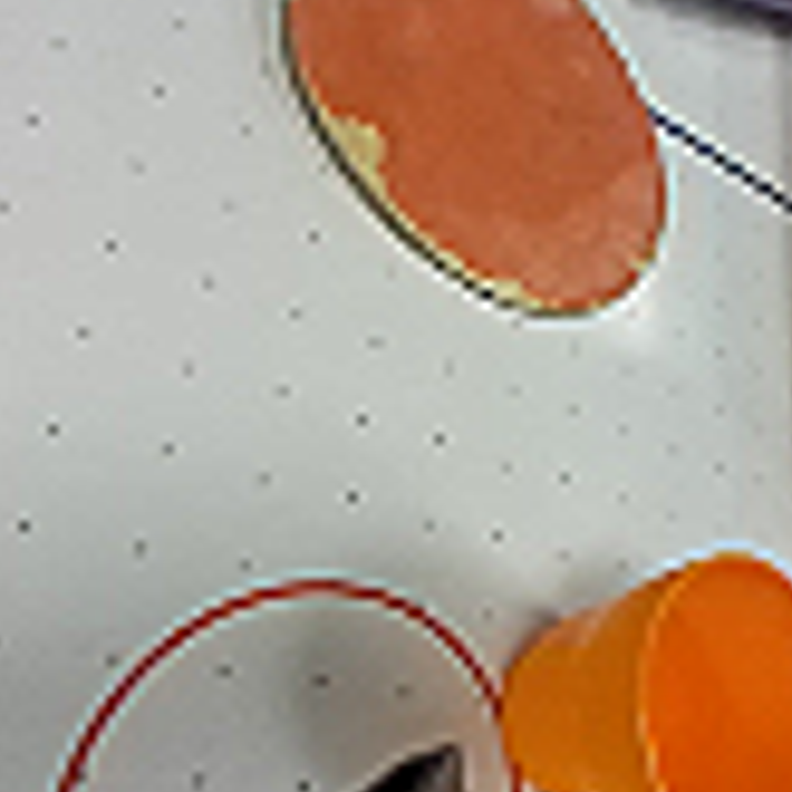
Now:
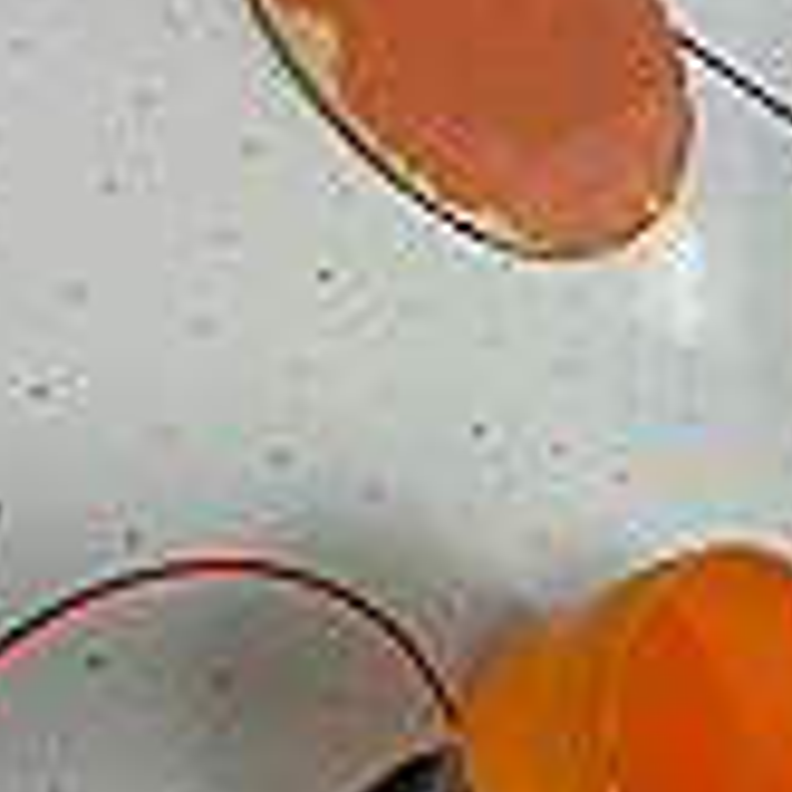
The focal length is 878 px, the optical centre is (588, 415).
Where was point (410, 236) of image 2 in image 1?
[443, 305]
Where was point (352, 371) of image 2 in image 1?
[404, 422]
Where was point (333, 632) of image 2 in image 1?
[403, 641]
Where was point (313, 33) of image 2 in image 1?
[362, 139]
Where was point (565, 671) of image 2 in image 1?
[603, 659]
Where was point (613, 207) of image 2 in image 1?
[604, 269]
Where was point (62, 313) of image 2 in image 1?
[180, 387]
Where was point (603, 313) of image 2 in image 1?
[600, 361]
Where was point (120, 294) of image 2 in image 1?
[222, 368]
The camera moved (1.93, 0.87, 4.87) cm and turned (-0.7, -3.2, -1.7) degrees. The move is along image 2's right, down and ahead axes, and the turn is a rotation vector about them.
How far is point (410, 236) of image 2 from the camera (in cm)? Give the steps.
Same point in image 1: (443, 305)
Lens distortion: small
Without the rotation = (443, 305) rotated by (0.7, 3.2, 1.7) degrees = (496, 291)
Shift in x = 496 - 410 = 86 px
Pixels from centre = 496 - 588 = -92 px
Depth = (focal length * move right - pixels from centre * move ahead) / shift = (878 * 1.93 - (-92) * 4.87) / 86 = (1694.54 - (-448.04)) / 86 = 2142.58 / 86 = 24.9 cm
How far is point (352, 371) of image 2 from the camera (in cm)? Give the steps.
Same point in image 1: (404, 422)
Lens distortion: small
Without the rotation = (404, 422) rotated by (0.7, 3.2, 1.7) degrees = (455, 407)
Shift in x = 455 - 352 = 103 px
Pixels from centre = 455 - 588 = -133 px
Depth = (focal length * move right - pixels from centre * move ahead) / shift = (878 * 1.93 - (-133) * 4.87) / 103 = (1694.54 - (-647.71)) / 103 = 2342.25 / 103 = 22.7 cm
